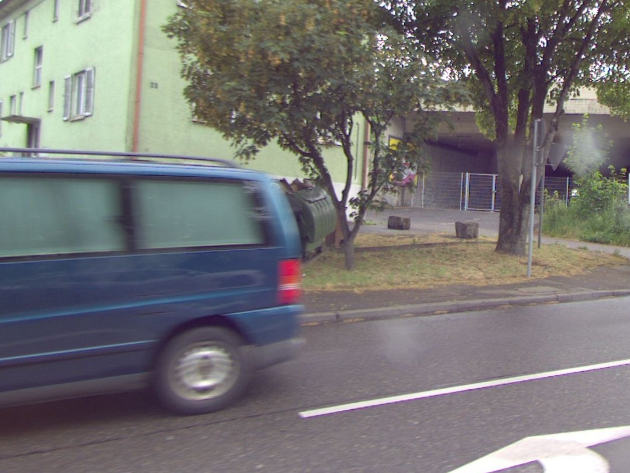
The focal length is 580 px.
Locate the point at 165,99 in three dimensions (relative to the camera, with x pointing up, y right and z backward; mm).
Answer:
(3529, -3925, -16176)

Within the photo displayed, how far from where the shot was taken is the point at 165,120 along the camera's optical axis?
16.2 metres

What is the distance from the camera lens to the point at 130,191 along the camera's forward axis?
4.45m

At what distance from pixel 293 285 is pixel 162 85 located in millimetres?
12675

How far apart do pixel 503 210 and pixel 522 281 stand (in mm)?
3514

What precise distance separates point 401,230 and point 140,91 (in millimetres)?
7732

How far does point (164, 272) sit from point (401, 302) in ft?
15.8

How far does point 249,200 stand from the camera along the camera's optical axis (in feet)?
15.5

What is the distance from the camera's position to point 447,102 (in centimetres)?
1060

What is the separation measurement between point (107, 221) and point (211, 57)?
5.80 m

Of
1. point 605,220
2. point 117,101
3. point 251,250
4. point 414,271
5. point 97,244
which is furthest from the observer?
point 605,220

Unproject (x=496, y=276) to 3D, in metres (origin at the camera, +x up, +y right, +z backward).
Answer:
(-0.75, 3.53, -10.85)

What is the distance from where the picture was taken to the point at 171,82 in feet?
53.3

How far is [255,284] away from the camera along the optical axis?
4.63 metres

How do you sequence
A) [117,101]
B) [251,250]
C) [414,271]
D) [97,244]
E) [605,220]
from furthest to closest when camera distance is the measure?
[605,220] > [117,101] > [414,271] > [251,250] > [97,244]

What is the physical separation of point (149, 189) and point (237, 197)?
63 centimetres

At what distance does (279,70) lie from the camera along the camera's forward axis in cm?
841

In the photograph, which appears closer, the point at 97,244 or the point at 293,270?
the point at 97,244

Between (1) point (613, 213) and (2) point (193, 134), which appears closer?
(2) point (193, 134)

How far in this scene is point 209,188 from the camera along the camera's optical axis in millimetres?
4610

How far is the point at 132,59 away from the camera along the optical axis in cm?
1555

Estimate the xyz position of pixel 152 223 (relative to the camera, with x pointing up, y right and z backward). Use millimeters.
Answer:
(92, -1149, -4429)
